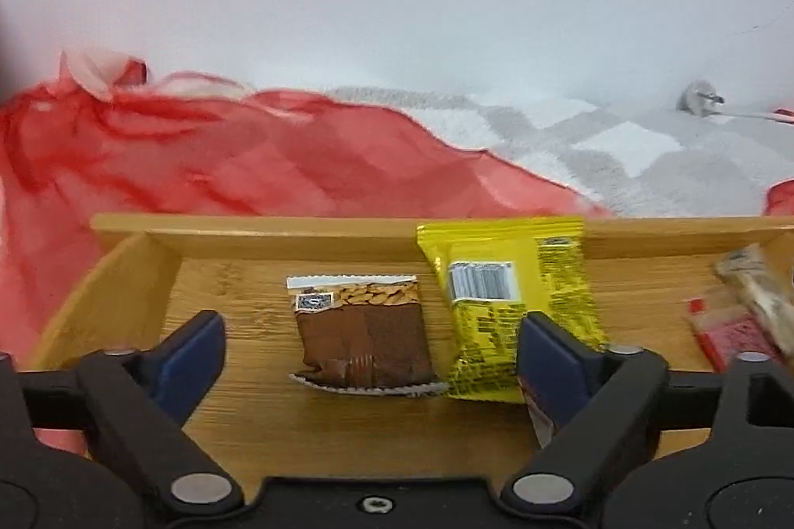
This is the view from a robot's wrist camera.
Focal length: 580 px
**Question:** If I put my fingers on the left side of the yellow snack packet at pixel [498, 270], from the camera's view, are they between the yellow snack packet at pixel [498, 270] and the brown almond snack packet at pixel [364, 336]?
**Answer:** yes

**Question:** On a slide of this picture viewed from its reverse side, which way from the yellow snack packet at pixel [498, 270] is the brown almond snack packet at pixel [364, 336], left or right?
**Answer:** right

